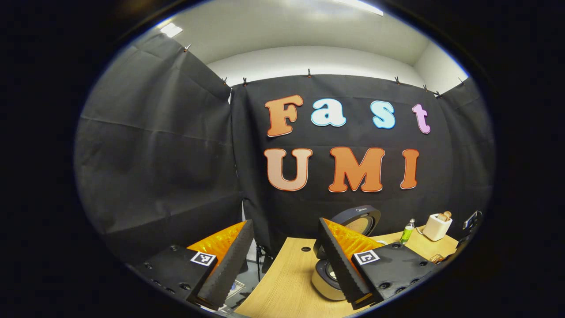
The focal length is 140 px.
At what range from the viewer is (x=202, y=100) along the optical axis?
2.276 feet

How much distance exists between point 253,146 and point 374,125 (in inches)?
35.43

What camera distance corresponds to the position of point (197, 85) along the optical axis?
0.617 m

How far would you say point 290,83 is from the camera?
957 millimetres

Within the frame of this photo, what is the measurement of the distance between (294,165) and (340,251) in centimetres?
86.0

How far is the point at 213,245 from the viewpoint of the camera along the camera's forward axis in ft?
0.284

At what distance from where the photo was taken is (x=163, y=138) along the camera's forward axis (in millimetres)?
432

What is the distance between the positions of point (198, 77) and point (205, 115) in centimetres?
29.1

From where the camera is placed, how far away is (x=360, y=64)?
0.849 metres

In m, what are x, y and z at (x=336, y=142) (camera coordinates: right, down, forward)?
(0.347, -0.132, 0.859)

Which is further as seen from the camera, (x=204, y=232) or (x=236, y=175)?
(x=236, y=175)

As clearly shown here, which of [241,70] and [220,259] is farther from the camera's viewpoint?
[241,70]

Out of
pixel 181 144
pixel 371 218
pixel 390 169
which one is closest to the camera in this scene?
pixel 371 218

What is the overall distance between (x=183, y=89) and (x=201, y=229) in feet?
2.745

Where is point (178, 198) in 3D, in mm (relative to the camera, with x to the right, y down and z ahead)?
(-463, 192, 481)

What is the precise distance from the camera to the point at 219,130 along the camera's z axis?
88.5cm

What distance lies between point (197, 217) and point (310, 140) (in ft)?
2.790

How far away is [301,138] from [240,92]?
707 mm

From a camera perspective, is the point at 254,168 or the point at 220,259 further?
the point at 254,168

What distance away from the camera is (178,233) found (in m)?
0.412

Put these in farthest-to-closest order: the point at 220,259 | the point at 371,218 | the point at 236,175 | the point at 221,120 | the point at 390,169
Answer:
the point at 236,175 > the point at 221,120 > the point at 390,169 > the point at 371,218 > the point at 220,259

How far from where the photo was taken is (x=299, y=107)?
3.060 feet

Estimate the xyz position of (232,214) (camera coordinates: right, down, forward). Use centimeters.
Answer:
(-35.1, 42.7, 88.4)
